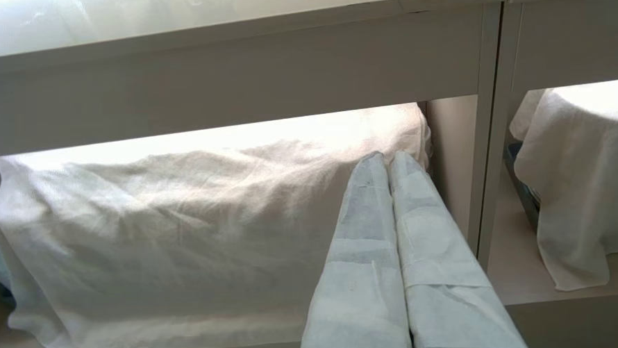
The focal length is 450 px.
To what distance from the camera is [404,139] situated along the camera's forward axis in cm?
67.6

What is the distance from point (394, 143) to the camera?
0.666 metres

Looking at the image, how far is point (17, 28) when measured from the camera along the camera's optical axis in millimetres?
466

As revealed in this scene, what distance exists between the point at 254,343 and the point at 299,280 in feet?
0.428

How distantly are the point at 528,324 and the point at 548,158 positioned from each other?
0.275m

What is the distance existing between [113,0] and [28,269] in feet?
1.700

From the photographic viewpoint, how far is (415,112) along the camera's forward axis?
2.285 feet

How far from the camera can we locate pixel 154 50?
405mm

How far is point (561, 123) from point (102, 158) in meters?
0.733

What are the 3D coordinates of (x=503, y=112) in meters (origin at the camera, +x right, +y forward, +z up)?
(0.197, 0.442, 0.062)

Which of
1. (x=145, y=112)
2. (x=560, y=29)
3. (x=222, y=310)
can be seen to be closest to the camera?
(x=560, y=29)

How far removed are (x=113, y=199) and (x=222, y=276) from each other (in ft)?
0.703

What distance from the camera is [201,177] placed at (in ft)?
2.425

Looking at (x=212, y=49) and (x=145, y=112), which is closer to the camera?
(x=212, y=49)

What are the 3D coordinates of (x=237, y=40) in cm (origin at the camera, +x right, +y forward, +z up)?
(-5.9, 39.6, 11.3)

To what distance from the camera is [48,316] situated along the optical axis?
80.0 cm

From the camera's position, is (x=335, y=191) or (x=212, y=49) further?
(x=335, y=191)

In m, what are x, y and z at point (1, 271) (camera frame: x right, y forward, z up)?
(-0.505, 0.782, -0.163)

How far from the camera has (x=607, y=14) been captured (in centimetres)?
36.5

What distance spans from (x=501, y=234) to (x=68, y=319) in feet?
2.500

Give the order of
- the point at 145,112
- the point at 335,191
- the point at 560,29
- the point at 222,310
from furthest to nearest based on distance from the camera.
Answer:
the point at 222,310
the point at 335,191
the point at 145,112
the point at 560,29

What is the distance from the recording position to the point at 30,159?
810 mm

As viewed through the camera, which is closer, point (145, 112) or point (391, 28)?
point (391, 28)
